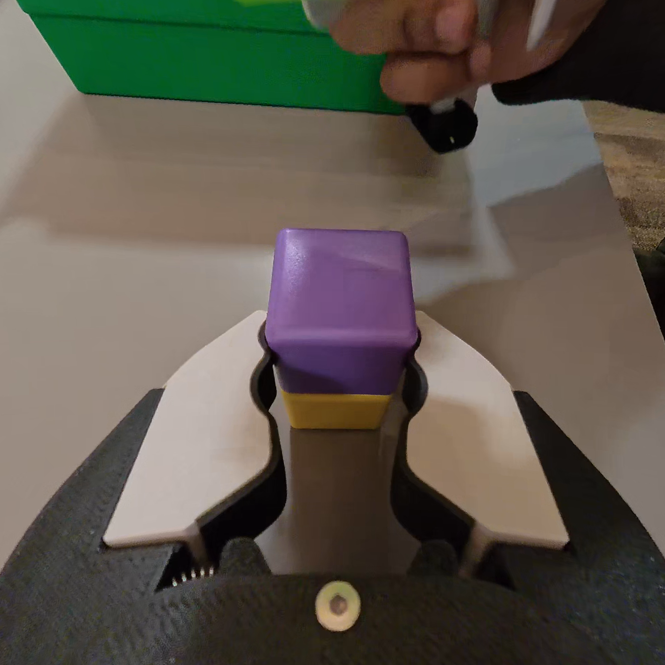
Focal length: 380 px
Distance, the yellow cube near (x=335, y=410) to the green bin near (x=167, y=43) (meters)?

Approximately 0.274 m.

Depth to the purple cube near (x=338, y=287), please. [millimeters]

It's roughly 107 mm from the lens.

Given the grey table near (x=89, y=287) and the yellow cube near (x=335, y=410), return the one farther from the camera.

The grey table is the farther one.

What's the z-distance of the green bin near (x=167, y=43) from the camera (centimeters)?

About 26.5 cm from the camera.

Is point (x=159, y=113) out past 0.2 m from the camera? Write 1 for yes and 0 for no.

1

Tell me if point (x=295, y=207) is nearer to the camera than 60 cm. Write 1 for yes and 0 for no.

1

